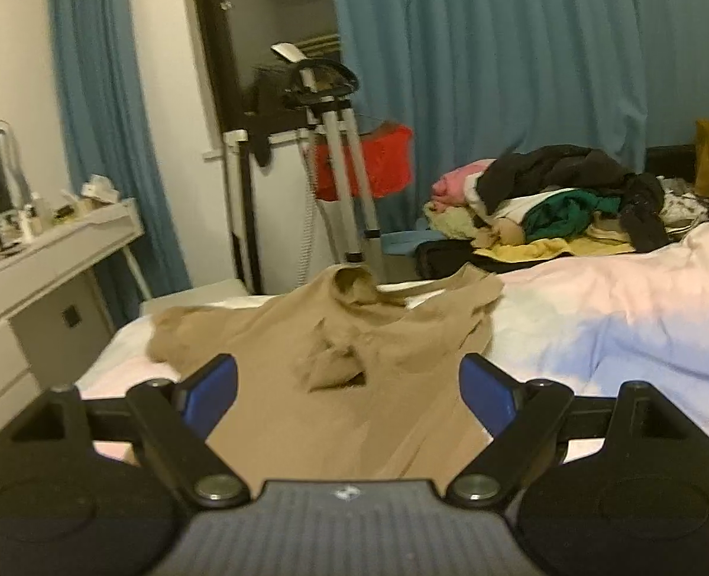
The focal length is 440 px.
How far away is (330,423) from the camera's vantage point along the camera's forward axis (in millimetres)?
423

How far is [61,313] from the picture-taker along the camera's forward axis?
162.4 centimetres

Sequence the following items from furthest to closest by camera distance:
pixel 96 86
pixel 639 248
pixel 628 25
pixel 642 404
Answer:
pixel 96 86 > pixel 628 25 > pixel 639 248 > pixel 642 404

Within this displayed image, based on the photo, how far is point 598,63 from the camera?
1.244 metres

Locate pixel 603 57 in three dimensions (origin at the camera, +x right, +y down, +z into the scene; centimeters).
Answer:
(90.0, -80.7, 123.1)

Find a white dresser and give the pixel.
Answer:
(11, 316)

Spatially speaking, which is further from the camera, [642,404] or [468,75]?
[468,75]

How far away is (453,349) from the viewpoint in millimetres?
479

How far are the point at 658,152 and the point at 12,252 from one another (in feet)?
7.634

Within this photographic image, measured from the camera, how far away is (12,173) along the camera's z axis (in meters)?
1.335

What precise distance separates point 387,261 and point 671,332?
995 mm

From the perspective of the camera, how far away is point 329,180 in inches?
48.09

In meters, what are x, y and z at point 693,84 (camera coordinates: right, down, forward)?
(1.337, -0.765, 1.198)

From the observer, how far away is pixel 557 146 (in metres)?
1.150

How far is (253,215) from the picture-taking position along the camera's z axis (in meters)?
1.226

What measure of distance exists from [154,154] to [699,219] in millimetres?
2092

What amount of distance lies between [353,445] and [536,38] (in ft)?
4.898

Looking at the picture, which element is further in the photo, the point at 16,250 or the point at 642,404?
the point at 16,250
